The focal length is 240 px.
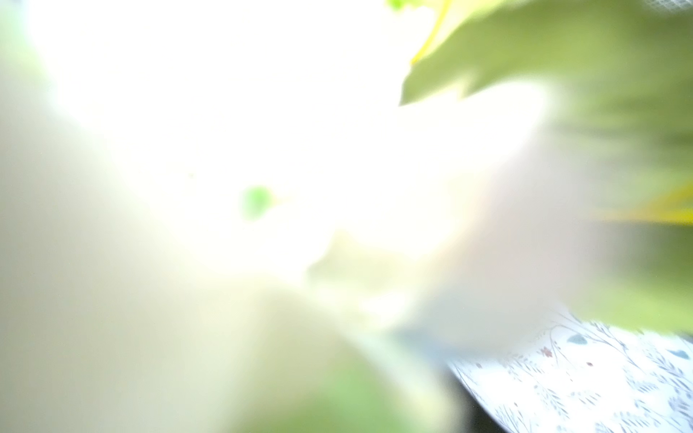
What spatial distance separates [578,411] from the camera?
28.8 cm

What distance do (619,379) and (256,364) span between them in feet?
1.541

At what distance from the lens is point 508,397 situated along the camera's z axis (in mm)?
296

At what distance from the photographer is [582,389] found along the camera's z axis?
0.306 meters

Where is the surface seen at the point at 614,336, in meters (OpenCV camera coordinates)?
(0.416, 0.175, 0.359)

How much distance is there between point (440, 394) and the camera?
0.067 m

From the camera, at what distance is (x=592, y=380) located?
1.032 ft

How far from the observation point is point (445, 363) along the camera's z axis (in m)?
0.313

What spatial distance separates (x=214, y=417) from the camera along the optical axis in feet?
0.202

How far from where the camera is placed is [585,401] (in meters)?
0.296

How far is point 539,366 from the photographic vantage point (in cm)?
32.4

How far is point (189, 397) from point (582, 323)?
524mm

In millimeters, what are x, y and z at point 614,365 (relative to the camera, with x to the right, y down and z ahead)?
(381, 197, 330)

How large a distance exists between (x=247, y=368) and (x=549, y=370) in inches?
16.65

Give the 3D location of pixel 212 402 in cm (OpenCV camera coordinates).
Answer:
(-3.1, 4.6, 6.3)
